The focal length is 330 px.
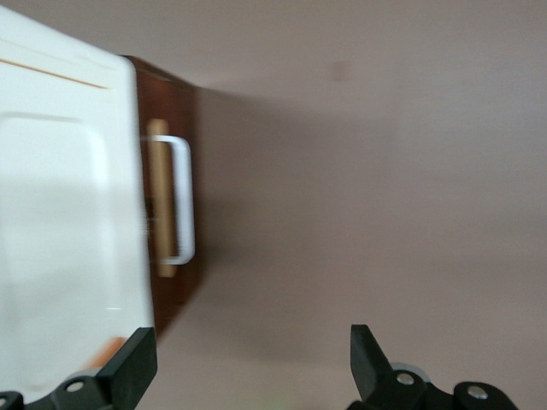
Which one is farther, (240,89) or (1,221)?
(240,89)

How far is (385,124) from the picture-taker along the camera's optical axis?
52.0 cm

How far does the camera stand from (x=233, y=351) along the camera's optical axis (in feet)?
2.105

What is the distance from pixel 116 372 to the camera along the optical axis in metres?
0.111

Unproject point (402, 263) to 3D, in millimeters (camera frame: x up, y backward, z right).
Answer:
(-92, -567, 216)

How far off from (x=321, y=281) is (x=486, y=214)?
29.2cm

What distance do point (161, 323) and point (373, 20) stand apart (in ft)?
1.723

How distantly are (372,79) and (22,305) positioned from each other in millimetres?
504

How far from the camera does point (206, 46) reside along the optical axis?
523mm

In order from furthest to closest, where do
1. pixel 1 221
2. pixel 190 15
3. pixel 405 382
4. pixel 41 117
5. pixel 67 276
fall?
pixel 190 15 → pixel 67 276 → pixel 41 117 → pixel 1 221 → pixel 405 382

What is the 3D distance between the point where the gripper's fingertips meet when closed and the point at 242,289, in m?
0.459

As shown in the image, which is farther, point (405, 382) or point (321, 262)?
point (321, 262)

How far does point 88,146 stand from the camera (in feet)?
0.961

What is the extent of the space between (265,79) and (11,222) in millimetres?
406

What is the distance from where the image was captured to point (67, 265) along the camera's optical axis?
0.272 m

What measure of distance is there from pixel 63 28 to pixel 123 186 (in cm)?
38.4

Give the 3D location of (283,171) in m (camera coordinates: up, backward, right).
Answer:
(0.064, -0.554, 0.012)

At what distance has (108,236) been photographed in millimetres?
323

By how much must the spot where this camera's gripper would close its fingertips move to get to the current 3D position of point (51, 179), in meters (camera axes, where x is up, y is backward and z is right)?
(0.075, -0.090, -0.160)

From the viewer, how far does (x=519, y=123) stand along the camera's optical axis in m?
0.499

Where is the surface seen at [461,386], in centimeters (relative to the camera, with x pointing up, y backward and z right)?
(-5.3, -9.8, 5.5)

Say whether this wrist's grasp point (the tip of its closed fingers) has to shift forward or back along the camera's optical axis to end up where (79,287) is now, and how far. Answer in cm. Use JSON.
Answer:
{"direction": "forward", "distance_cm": 12.4}

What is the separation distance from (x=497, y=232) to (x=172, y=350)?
2.069 ft

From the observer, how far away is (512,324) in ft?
1.869

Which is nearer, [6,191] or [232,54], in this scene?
[6,191]

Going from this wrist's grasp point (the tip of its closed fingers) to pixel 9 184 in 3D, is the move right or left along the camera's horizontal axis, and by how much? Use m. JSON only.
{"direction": "left", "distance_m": 0.165}

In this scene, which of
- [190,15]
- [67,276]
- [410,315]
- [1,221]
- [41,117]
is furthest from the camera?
[410,315]
